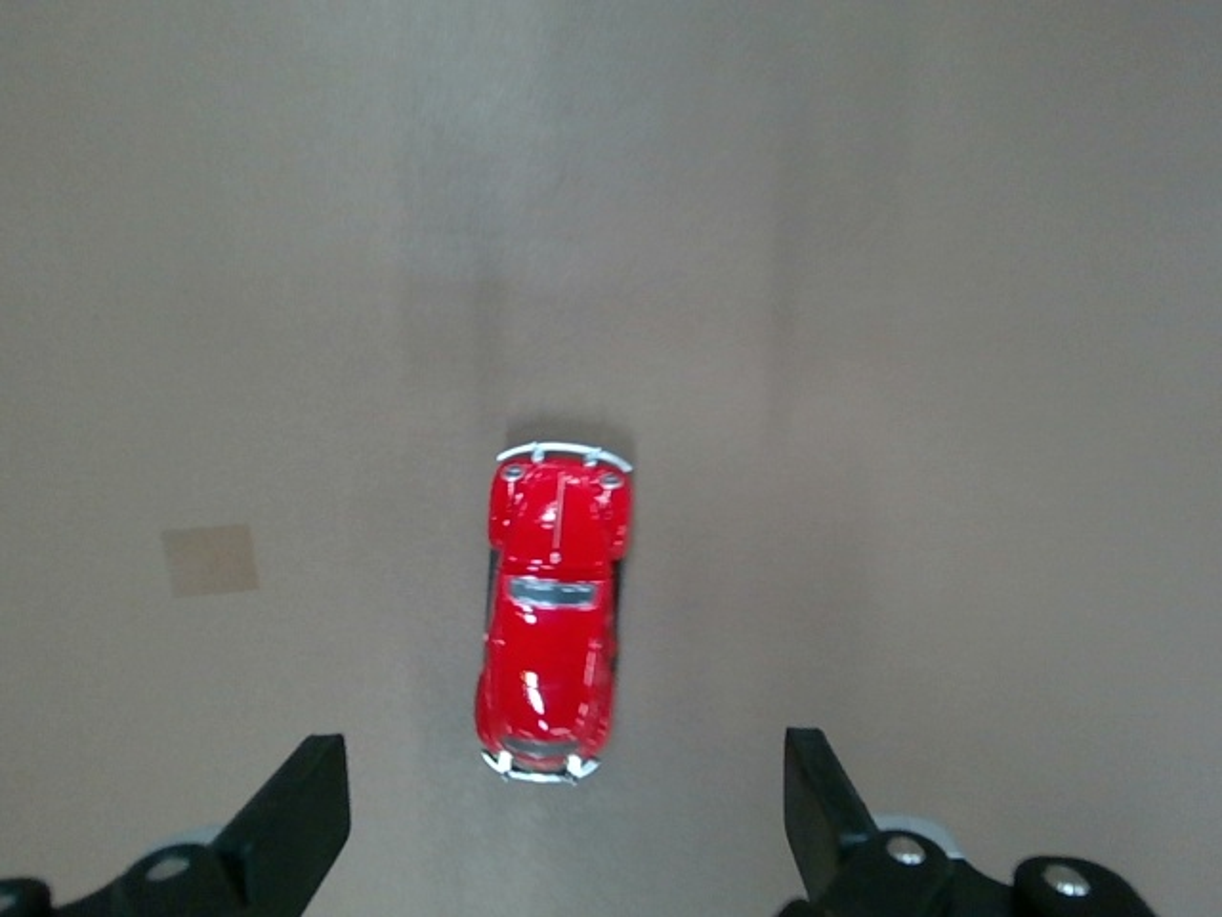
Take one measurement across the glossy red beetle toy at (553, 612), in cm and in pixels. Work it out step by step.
Actual span ≈ 4.1 cm
Edge pixels: (488, 607), (615, 618)
Span in pixels = √((615 − 488)² + (618 − 607)²) = 127 px
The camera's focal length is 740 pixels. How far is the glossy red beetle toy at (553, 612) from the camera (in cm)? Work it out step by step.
Distance = focal length × actual span ÷ span in pixels = 740 × 4.1 ÷ 127 = 23.9 cm
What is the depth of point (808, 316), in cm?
24.7
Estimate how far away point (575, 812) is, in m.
0.269
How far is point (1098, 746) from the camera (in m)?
0.275
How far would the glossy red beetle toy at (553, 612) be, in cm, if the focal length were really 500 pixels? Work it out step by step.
Distance = focal length × actual span ÷ span in pixels = 500 × 4.1 ÷ 127 = 16.1 cm
